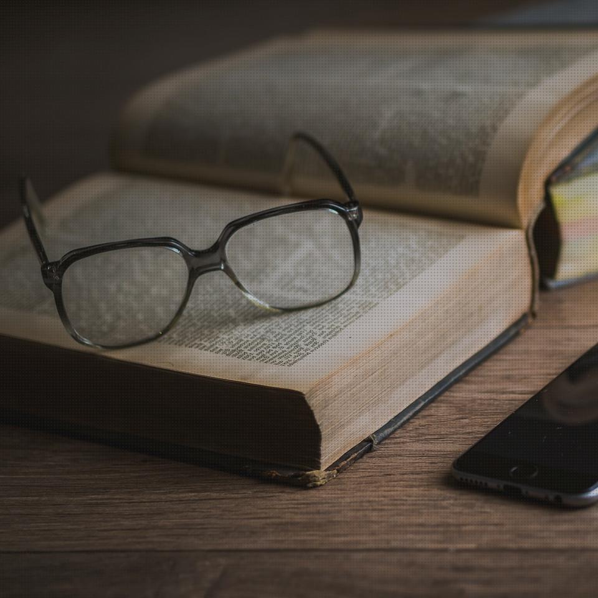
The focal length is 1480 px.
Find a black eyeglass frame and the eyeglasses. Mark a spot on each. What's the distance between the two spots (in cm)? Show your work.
Black eyeglass frame: at (191, 254), depth ≈ 64.9 cm
Eyeglasses: at (173, 267), depth ≈ 68.8 cm
Difference across the image ≈ 1.5 cm
Depth difference = 68.8 − 64.9 = 3.9 cm
Total distance = √(difference across the image² + depth difference²) = √(1.5² + 3.9²) = 4.2 cm
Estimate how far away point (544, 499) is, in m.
0.563
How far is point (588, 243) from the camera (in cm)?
72.6
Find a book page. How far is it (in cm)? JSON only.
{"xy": [384, 113], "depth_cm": 75.4}
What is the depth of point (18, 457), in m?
0.628
